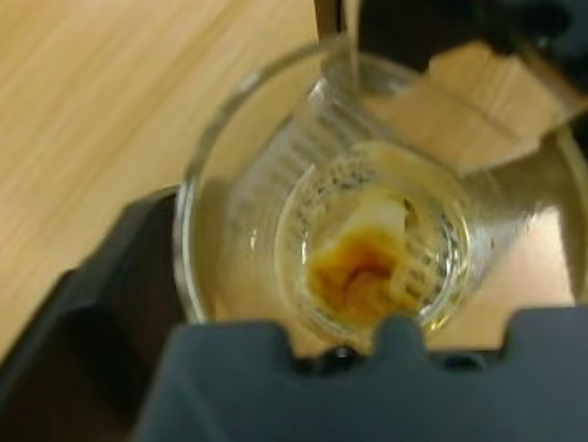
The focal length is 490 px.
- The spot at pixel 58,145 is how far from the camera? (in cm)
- 20.3 cm.
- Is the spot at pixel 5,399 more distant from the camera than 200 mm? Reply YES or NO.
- NO.
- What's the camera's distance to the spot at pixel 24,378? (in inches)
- 2.8 in.
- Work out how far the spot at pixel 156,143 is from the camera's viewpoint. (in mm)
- 200 mm.
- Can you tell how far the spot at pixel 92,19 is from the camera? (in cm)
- 20.9 cm.
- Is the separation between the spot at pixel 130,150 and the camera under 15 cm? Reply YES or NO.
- NO.
